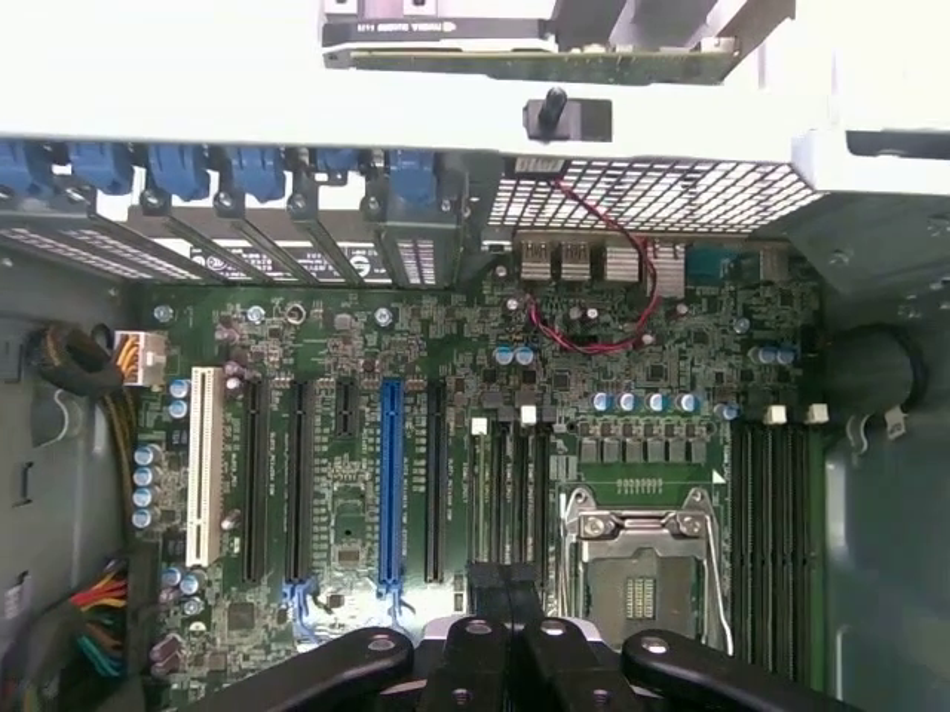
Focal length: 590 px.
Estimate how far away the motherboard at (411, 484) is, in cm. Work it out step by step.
True size ≈ 31.2 cm
Edges: (137, 495), (812, 468)
Size in the image = √((812 - 137)² + (495 - 468)²) = 676 px
Depth = focal length × true size / size in the image = 590 × 31.2 / 676 = 27.2 cm
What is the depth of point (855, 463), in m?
0.27
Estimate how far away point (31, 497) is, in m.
0.21
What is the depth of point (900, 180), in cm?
14.8
